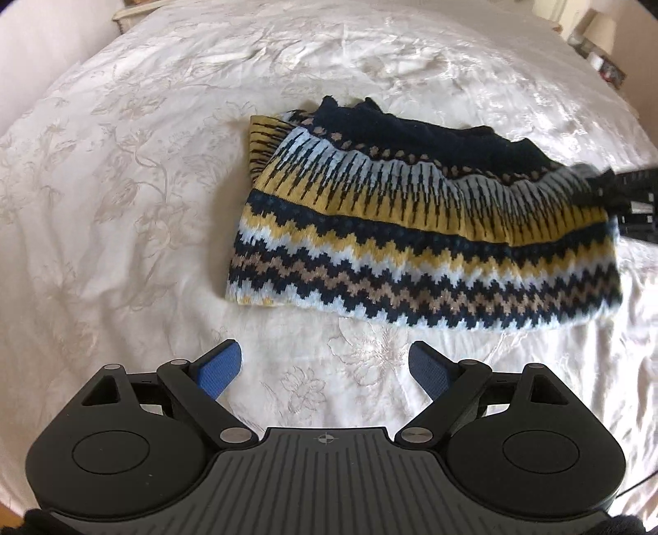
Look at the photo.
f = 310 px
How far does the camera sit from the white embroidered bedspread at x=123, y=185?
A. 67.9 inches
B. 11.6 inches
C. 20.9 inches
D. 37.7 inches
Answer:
B
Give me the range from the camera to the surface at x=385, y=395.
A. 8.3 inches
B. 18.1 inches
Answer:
A
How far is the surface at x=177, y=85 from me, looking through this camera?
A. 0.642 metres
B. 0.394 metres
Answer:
B
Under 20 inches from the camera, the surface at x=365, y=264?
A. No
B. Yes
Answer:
B
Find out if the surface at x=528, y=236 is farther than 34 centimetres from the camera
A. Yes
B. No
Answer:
B
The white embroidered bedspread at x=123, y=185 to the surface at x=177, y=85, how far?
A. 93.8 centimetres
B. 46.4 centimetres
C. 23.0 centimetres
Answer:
C
